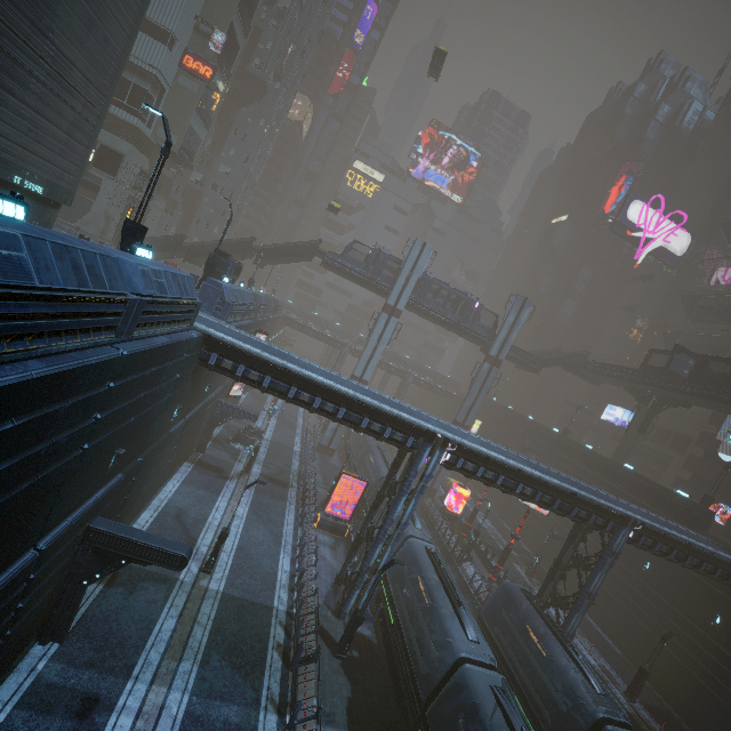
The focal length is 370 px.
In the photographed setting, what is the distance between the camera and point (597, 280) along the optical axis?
249 ft

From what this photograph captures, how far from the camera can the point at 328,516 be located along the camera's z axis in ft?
93.7

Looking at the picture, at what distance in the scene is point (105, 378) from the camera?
915cm

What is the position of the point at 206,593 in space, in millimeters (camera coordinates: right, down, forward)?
(-7963, 11387, 18266)

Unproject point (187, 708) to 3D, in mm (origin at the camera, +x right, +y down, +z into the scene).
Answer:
(-6469, 12501, 13312)

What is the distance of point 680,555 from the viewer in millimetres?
23250

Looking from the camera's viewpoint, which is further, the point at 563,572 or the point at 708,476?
the point at 708,476

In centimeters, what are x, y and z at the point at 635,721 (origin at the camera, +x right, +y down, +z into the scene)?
(1743, 2295, 2358)

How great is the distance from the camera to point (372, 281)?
4234 cm

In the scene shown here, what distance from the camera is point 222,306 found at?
71.4 feet

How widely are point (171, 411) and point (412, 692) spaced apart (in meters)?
16.9

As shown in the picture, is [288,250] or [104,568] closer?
[104,568]

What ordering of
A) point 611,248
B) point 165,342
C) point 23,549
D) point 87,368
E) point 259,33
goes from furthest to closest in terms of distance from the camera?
point 611,248 → point 259,33 → point 165,342 → point 23,549 → point 87,368

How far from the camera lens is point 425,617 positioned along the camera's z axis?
18656 mm

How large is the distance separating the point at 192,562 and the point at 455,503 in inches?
1426

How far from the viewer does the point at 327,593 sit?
22000mm

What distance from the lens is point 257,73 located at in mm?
53344

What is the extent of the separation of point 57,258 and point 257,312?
27.2 metres

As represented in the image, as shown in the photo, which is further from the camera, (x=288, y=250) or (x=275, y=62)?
(x=275, y=62)

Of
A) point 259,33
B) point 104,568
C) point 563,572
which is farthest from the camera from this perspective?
point 259,33

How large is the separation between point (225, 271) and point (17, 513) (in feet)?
71.2

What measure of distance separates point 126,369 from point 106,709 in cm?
1182

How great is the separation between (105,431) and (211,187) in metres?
58.1
